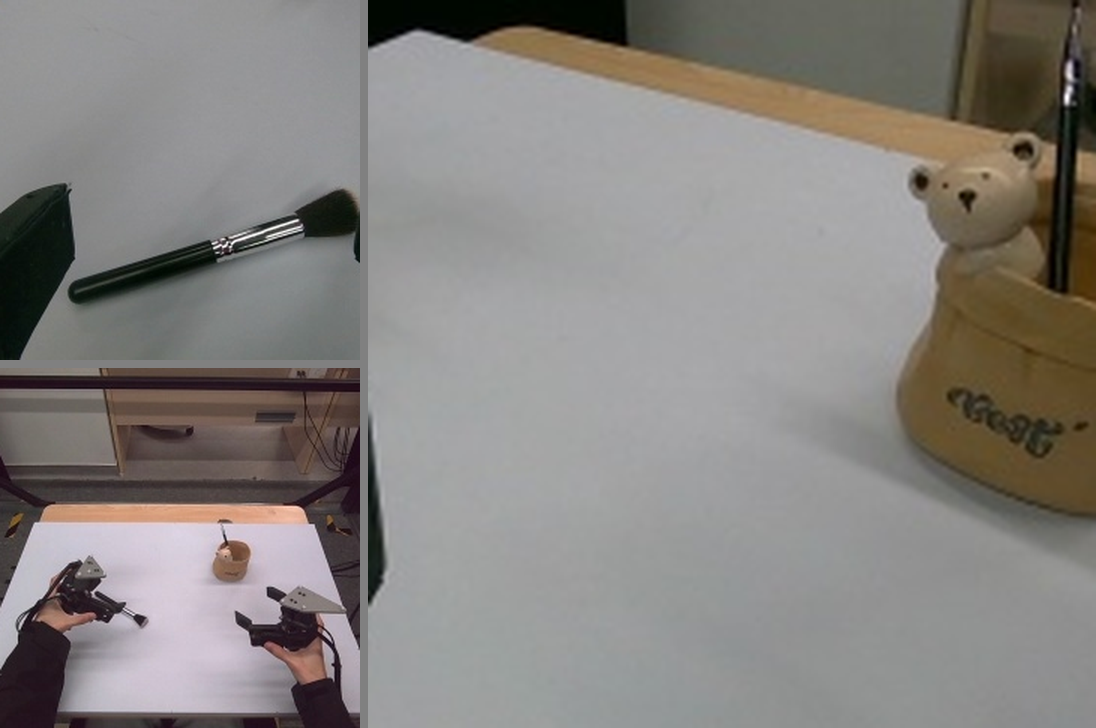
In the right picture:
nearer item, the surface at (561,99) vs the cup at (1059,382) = the cup at (1059,382)
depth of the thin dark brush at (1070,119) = 26cm
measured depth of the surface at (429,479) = 28cm
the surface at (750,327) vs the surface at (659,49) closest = the surface at (750,327)
